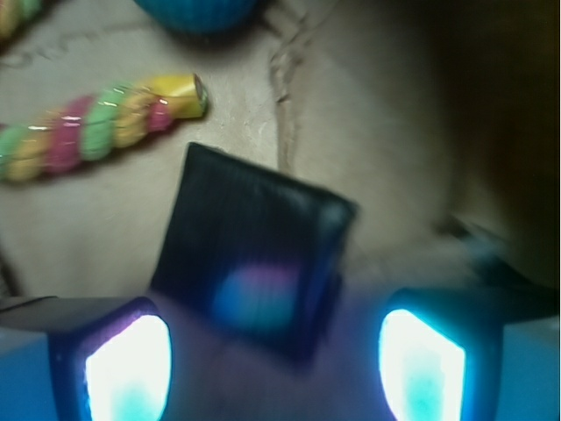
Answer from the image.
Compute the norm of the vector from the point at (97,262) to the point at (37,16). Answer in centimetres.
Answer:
8.9 cm.
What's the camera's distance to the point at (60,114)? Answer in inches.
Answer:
3.3 in.
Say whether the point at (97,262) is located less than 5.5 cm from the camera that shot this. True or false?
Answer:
False.
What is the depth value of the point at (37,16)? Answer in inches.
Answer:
3.5 in.
